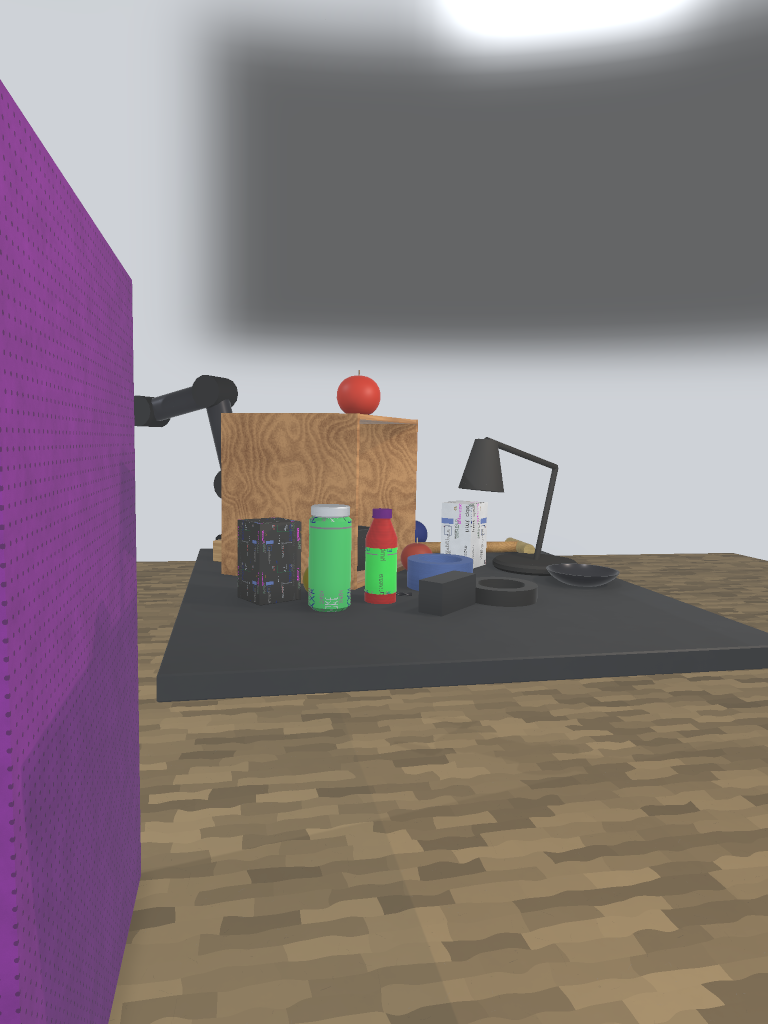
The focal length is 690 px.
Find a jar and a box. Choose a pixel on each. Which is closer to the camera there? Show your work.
Jar: pixel (329, 557), depth: about 97.2 cm
Box: pixel (465, 530), depth: about 134.2 cm
Compare the depths: 97.2 < 134.2
Closer: jar
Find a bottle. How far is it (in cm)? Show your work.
Position in the image: (381, 559)
Edge pixels: (381, 508), (381, 603)
Apparent size = 603 - 508 = 95 px
Real size: about 14.4 cm
Depth = focal length * real size / apparent size = 690 * 14.4 / 95 = 104.6 cm
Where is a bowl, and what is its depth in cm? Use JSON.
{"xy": [582, 571], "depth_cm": 127.7}
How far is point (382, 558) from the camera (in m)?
1.034
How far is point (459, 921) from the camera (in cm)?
145.9
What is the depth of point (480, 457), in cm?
120.4
